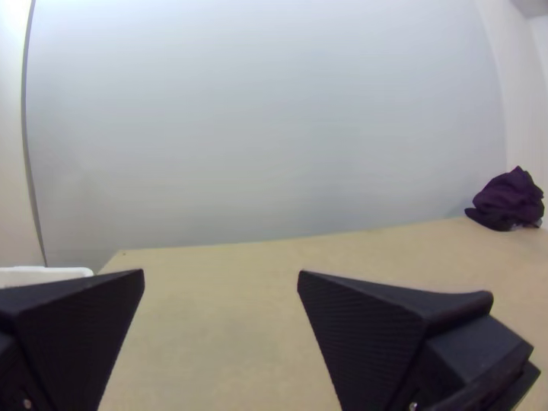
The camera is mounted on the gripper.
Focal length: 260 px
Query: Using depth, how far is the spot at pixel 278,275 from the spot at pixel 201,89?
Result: ~48.1 cm
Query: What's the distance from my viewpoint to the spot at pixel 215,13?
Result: It's about 55.6 cm away.
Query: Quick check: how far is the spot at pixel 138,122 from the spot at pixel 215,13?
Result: My estimate is 36.7 cm.
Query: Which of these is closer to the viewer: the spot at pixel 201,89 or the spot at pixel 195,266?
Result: The spot at pixel 195,266 is nearer the lens.
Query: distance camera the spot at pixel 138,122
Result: Somewhere near 58.0 cm.
